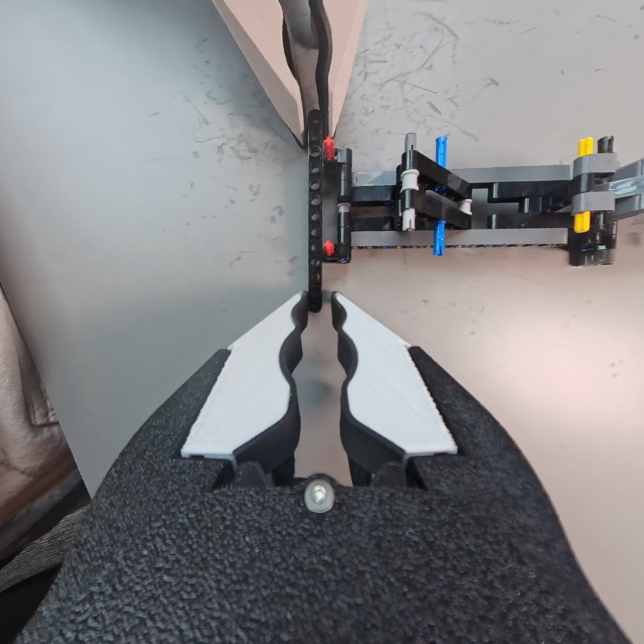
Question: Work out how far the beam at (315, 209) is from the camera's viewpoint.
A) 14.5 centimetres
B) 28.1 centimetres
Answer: A)

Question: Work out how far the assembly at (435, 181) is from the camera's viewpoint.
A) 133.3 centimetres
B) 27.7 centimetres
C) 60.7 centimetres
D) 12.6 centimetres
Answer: D)

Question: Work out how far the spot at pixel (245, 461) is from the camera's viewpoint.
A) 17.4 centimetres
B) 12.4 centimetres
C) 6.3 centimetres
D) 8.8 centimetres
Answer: C)

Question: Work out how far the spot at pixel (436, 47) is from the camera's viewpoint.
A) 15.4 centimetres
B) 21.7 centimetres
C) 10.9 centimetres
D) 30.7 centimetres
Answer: A)

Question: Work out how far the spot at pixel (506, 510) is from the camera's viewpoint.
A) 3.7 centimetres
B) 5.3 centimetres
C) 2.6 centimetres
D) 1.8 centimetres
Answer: B)

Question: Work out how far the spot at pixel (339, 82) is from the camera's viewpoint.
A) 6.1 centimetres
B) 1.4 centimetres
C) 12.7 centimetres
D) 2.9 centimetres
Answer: C)

